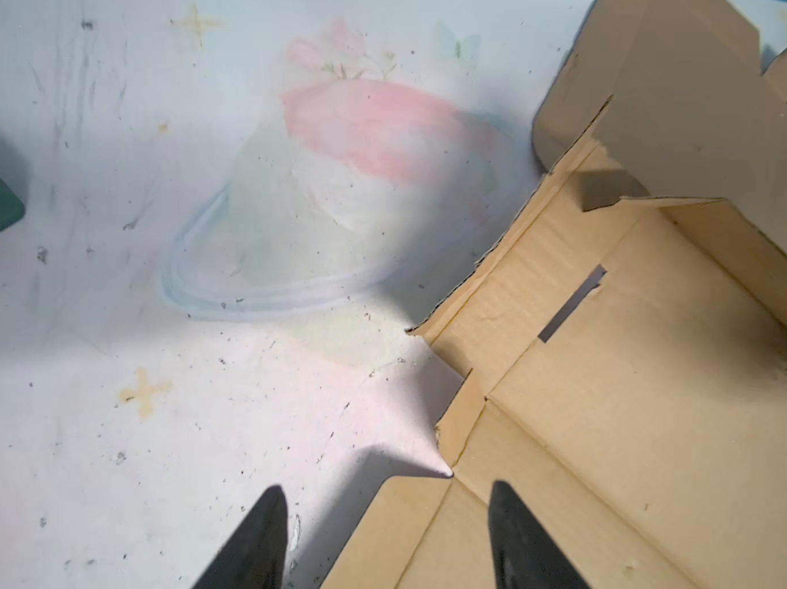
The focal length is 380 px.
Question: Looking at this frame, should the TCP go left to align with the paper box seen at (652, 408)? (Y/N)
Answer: N

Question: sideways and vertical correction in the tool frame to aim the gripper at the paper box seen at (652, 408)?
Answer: 0.178 meters right; 0.095 meters down

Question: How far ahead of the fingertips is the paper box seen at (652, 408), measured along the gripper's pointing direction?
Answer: approximately 0.125 meters

